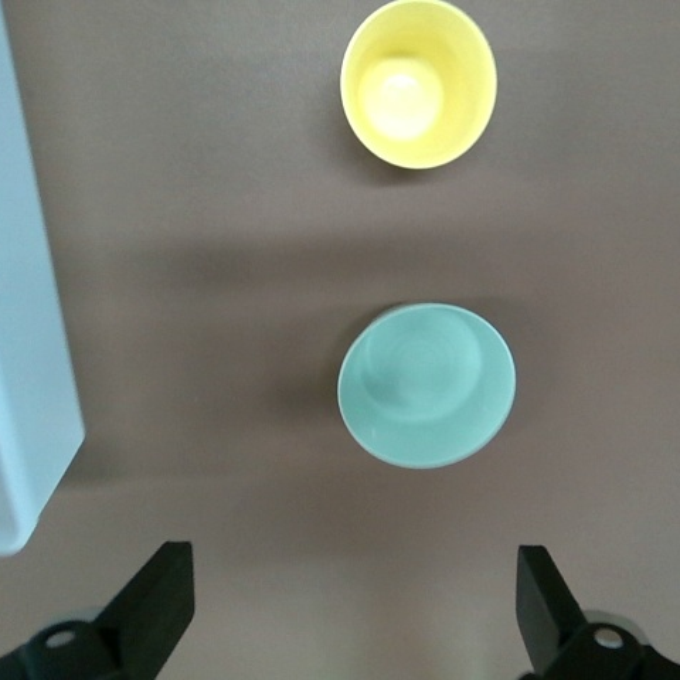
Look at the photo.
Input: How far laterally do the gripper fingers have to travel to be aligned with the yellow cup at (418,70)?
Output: right: 2.6 cm
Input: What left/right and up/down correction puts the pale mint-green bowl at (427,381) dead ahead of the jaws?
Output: right: 3.6 cm / up: 1.2 cm
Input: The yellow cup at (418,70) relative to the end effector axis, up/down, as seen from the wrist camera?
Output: up: 21.6 cm
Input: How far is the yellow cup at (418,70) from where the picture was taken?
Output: approximately 33.6 cm
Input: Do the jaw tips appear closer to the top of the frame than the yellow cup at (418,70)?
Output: no
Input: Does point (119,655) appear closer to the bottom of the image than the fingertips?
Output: yes
